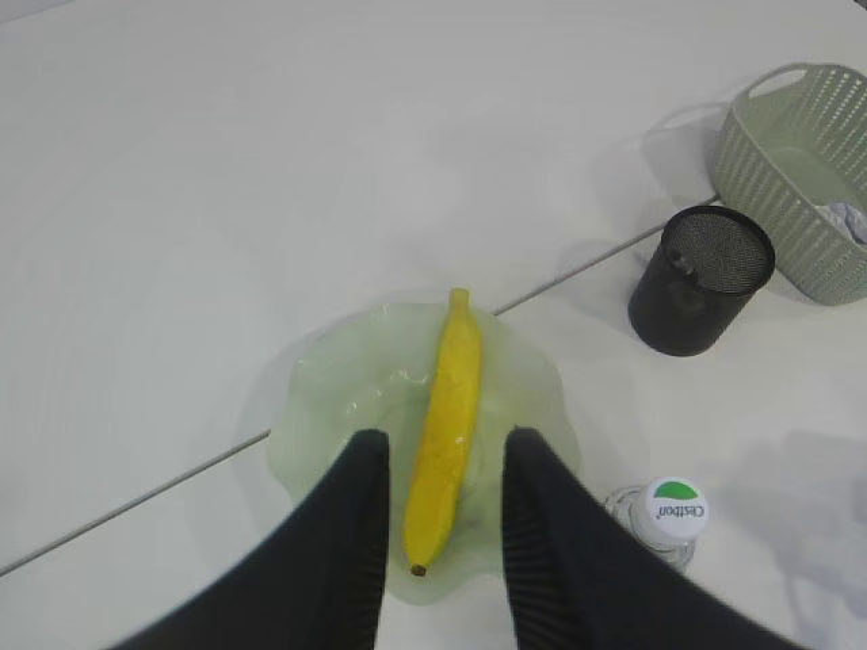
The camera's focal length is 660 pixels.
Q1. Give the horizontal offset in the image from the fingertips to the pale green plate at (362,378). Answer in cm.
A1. left by 6.3

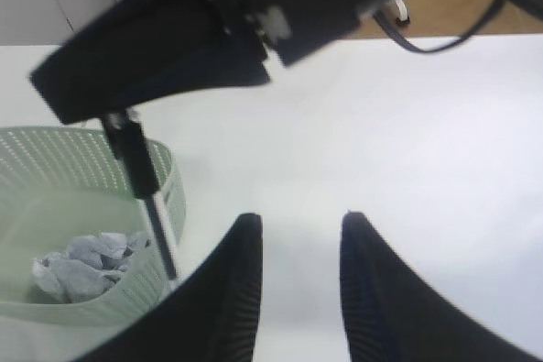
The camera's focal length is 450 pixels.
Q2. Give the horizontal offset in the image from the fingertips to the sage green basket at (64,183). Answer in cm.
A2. left by 24.4

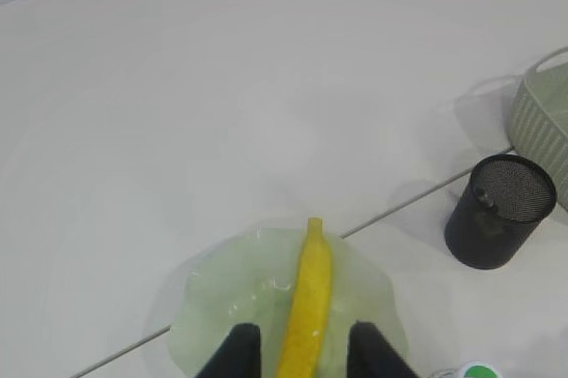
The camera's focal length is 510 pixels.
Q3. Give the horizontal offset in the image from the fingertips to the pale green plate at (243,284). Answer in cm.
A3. left by 5.9

